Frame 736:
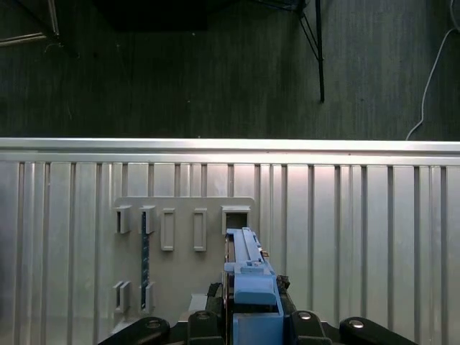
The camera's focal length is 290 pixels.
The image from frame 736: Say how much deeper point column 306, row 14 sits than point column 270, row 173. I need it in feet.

2.6 feet

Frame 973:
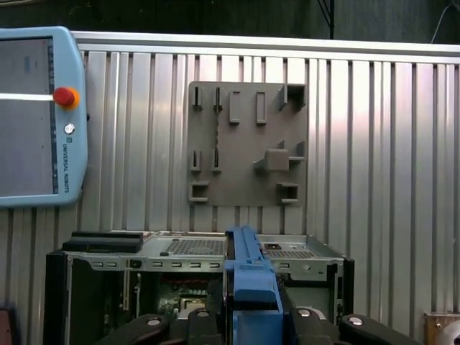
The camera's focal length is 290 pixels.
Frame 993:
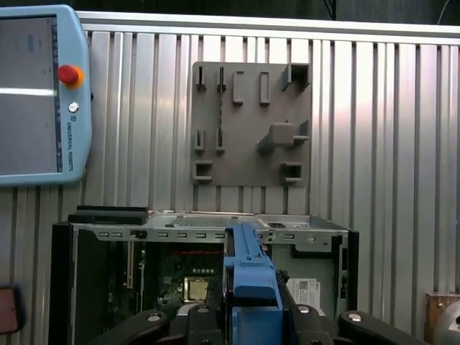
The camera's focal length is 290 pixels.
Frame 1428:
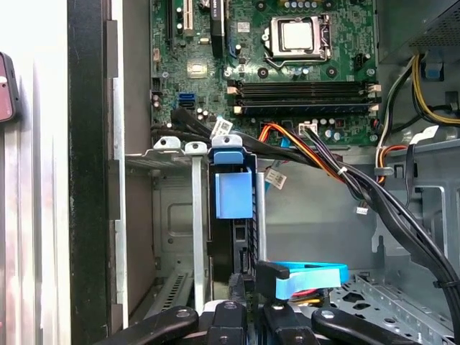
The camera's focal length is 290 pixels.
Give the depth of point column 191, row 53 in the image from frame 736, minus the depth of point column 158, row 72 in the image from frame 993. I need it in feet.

2.5 feet

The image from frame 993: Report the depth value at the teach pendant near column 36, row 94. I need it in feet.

1.5 feet

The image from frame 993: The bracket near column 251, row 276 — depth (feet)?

0.4 feet

